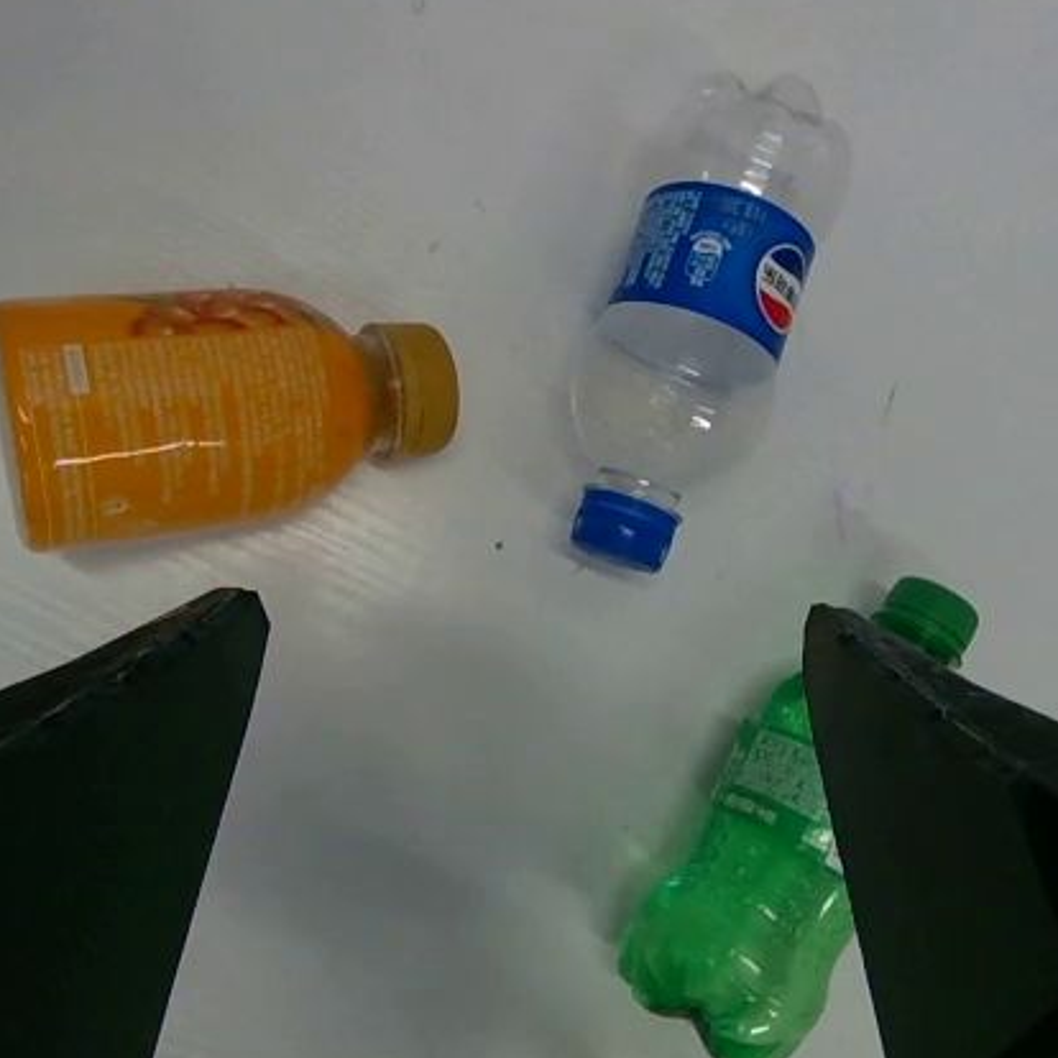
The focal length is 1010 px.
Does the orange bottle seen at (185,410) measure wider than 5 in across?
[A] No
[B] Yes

A

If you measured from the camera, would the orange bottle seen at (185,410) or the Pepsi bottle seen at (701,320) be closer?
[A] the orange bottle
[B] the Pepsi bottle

A

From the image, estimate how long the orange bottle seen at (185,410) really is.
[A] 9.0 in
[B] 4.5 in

B

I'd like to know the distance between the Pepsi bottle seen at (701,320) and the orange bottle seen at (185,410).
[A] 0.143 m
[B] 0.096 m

A

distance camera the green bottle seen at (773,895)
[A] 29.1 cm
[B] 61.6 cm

A

